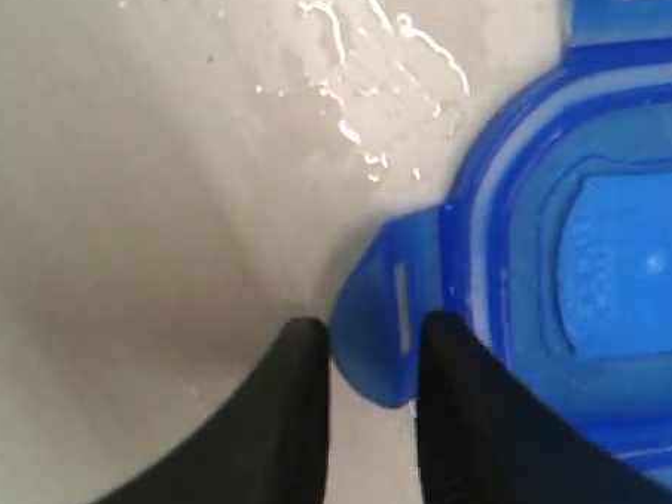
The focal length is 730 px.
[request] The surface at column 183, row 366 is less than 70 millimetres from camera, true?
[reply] Nope.
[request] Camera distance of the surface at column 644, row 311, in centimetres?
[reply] 14.4 centimetres.
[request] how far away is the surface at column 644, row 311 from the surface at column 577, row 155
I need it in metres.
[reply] 0.035 metres.
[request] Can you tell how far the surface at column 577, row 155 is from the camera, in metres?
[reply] 0.131 metres.
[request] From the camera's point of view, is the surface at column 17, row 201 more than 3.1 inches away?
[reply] Yep.
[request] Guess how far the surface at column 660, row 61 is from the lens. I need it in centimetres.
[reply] 12.9 centimetres.
